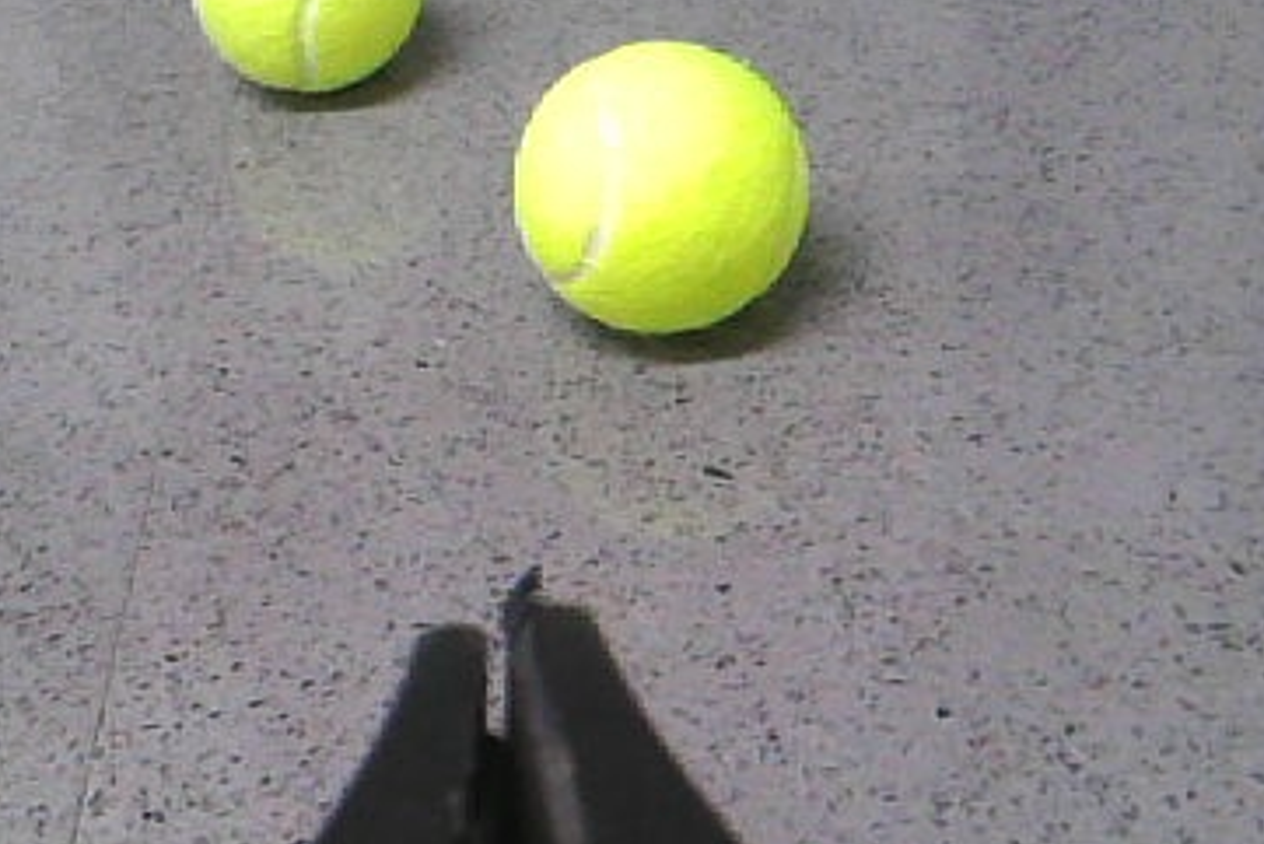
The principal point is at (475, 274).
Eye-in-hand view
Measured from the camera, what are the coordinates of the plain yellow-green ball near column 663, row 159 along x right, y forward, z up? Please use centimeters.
(4.0, 36.8, 2.5)
